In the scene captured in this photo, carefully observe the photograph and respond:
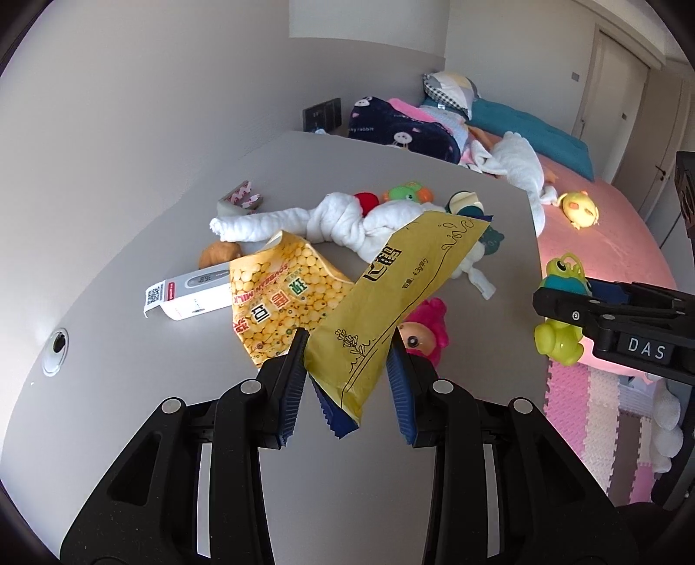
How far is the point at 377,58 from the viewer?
2.343 feet

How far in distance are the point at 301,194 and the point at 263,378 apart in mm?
287

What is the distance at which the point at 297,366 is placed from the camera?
3.64 inches

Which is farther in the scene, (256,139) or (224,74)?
(256,139)

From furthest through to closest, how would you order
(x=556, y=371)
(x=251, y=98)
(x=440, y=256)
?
(x=556, y=371) → (x=251, y=98) → (x=440, y=256)

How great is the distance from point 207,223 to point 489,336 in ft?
1.076

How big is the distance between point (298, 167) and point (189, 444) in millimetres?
394

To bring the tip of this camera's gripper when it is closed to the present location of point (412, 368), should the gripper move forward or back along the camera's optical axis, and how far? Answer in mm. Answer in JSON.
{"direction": "back", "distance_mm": 44}

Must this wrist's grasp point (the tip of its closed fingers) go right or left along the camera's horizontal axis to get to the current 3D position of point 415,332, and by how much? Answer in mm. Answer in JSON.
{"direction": "right", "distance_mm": 43}

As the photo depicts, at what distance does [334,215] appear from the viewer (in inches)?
9.37

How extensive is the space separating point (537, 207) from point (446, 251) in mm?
842

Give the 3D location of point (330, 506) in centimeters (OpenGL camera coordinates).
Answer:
(-1.1, -14.2, -12.0)

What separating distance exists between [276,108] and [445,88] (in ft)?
4.963

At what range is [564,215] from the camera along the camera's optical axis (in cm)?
86.9

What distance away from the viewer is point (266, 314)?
0.184 metres

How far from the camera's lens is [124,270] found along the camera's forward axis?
237mm

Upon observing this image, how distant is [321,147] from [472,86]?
1869mm

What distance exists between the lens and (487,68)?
1818mm

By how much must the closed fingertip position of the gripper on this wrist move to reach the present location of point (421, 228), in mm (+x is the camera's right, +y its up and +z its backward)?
(38, 60, -4)

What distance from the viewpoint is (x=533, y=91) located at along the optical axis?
1746 millimetres

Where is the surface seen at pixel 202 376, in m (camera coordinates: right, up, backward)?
(-0.111, -0.076, -0.172)

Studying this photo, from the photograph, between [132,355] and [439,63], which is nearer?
[132,355]

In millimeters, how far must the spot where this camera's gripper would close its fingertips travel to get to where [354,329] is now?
28

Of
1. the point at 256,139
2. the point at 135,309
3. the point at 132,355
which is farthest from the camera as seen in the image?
the point at 256,139

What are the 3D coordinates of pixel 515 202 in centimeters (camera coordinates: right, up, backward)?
(26.5, 11.7, -35.5)

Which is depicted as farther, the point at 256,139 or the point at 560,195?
the point at 560,195

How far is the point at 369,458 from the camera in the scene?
0.143m
